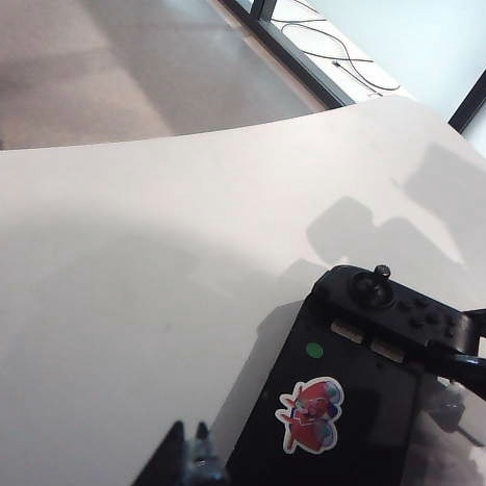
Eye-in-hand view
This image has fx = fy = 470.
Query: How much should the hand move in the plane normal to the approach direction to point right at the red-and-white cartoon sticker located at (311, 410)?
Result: 5.0cm right, 11.9cm down
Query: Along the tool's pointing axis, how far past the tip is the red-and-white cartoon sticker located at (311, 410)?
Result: 11.7cm
